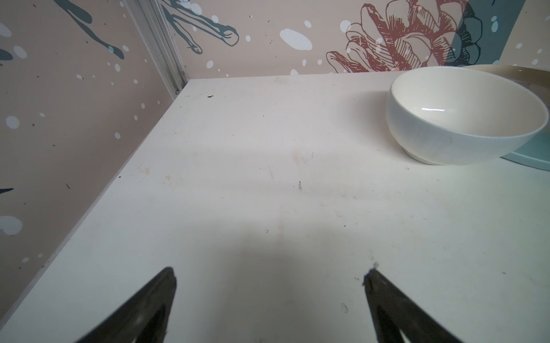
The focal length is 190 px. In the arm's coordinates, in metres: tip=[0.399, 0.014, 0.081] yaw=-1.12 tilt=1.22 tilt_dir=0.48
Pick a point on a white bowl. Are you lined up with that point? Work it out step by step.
White bowl: at (463, 116)
Going straight down, the gripper lands at: (280, 305)
Offset right in the image ≈ 0.206 m
Offset up in the image ≈ 0.153 m
Image right, in the arm's axes = (cos(yaw), sin(yaw)) = (cos(-1.12), sin(-1.12)) = (0.436, -0.900)
Image up, in the arm's axes = (-sin(yaw), cos(yaw)) = (0.900, 0.436)
Move = offset right × image right + offset up × image up = 0.206 × (0.436, -0.900) + 0.153 × (0.900, 0.436) = (0.228, -0.119) m
Goal = tip + move = (0.399, 0.014) + (0.228, -0.119) = (0.627, -0.105) m
Length of the move = √(0.228² + (-0.119)²) = 0.257 m
Lined up (within 0.02 m)? 0.257 ≥ 0.02, so no
